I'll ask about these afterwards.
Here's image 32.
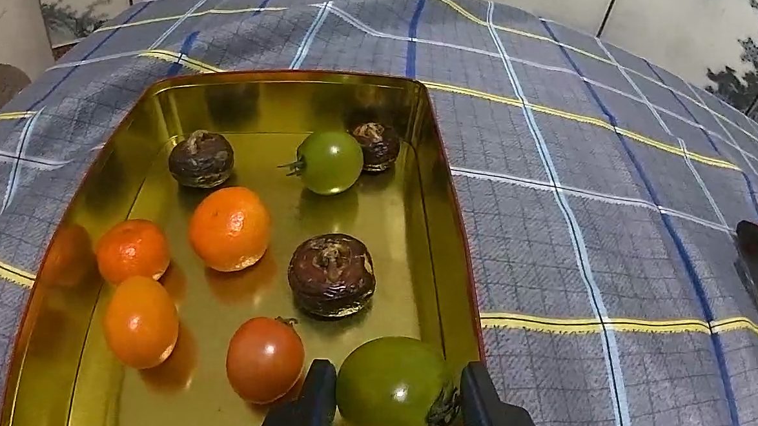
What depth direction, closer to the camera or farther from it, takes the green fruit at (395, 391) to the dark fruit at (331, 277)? farther
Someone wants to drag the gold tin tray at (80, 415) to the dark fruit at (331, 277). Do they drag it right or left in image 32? right
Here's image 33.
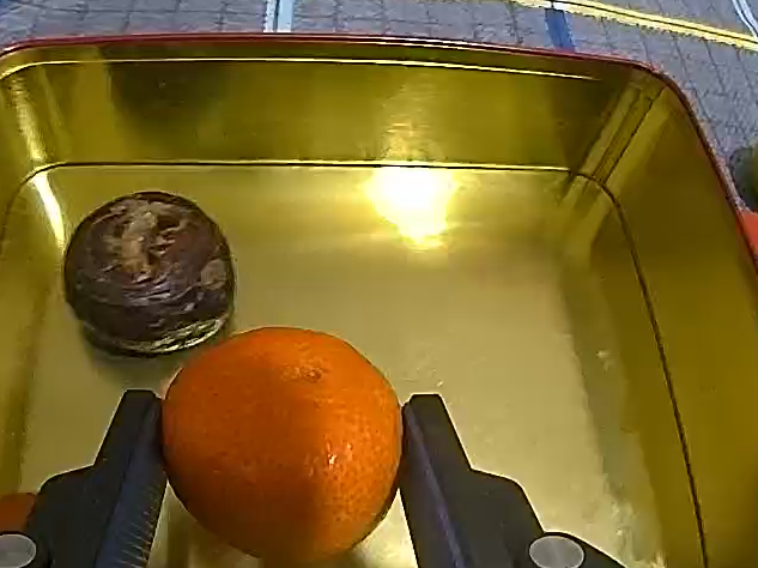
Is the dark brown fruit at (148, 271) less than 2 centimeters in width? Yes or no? No
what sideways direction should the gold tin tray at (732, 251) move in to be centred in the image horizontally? left
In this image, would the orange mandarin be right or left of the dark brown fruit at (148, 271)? right
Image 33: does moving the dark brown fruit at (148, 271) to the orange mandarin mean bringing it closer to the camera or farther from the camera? closer
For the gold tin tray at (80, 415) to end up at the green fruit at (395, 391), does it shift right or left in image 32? right
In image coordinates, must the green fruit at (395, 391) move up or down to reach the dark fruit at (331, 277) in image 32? up
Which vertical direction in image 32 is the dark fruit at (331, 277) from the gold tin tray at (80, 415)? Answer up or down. up
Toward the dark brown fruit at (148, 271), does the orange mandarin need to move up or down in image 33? up
